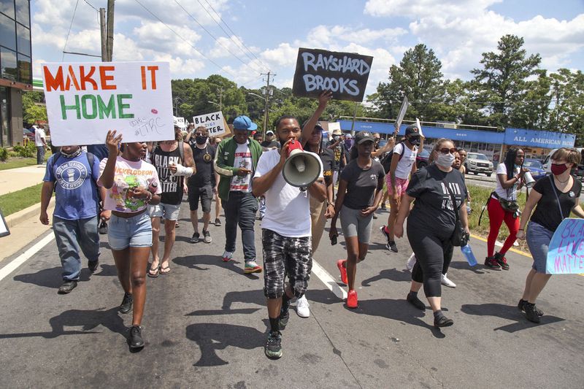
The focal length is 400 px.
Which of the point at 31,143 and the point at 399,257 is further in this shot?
the point at 31,143

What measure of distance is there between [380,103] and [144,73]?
77043 millimetres

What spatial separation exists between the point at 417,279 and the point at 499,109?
202 ft

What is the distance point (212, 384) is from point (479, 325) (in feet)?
9.10

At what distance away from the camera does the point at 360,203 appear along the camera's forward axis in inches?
176

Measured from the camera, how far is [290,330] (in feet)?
12.3

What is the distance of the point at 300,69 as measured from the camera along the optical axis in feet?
12.4

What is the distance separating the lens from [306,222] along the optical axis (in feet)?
11.0

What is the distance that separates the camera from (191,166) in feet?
17.2

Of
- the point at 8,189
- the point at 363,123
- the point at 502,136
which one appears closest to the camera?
the point at 8,189

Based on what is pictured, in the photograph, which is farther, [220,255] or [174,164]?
[220,255]

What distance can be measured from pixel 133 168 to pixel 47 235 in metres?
4.38

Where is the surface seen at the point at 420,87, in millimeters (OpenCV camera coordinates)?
(22922, -19091, 70812)

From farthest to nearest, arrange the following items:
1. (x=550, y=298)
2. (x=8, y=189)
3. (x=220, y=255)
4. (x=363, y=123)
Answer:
(x=363, y=123) → (x=8, y=189) → (x=220, y=255) → (x=550, y=298)

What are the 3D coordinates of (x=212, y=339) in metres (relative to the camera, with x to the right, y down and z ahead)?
(-0.69, 1.27, 3.49)

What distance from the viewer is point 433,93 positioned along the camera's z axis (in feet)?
223

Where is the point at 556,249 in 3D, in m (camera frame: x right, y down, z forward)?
(2.73, 0.57, 4.10)

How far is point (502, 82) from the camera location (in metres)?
57.5

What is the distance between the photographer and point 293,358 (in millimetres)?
3242

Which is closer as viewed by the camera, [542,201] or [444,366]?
[444,366]

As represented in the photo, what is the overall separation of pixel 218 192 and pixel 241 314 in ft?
6.44

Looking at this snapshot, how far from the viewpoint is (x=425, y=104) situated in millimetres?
65875

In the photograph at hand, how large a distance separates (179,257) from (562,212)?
4.86 meters
